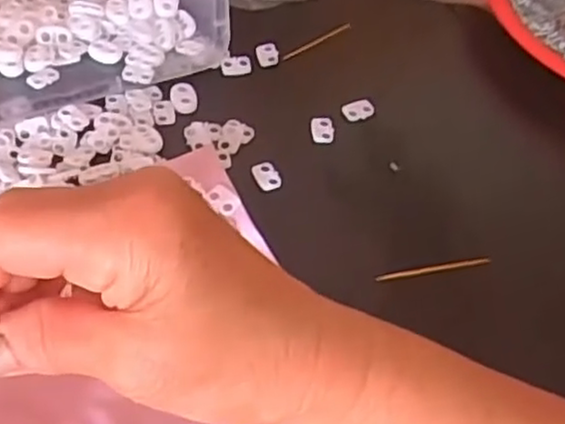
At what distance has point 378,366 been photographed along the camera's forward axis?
0.726 ft

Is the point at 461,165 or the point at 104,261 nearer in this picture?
the point at 104,261

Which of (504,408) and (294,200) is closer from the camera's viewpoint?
(504,408)

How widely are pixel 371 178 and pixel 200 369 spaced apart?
230 millimetres

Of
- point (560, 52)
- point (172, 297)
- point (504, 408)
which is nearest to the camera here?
point (172, 297)

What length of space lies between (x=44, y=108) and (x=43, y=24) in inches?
2.46

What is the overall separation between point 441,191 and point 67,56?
234 mm

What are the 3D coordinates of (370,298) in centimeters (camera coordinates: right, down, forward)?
(4.4, 4.3, 35.9)

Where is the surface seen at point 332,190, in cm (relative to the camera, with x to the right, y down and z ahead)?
(2.8, -1.2, 40.1)

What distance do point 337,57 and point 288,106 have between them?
0.189ft

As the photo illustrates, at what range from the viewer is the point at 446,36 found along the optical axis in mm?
494

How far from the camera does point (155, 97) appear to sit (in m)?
0.425

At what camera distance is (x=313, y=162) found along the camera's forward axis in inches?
16.16

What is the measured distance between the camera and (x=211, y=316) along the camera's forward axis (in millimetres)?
199

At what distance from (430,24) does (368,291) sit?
0.733ft

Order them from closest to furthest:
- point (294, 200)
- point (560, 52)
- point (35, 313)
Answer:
1. point (35, 313)
2. point (294, 200)
3. point (560, 52)

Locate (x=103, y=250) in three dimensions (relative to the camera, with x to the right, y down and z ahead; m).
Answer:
(-0.050, 0.011, 0.196)

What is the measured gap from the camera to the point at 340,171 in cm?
41.0

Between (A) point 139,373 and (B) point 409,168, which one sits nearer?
(A) point 139,373

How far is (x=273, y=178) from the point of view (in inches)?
15.65

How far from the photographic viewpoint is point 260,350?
205 mm

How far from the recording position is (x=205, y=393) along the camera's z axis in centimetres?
20.4

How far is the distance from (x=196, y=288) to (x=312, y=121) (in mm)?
246
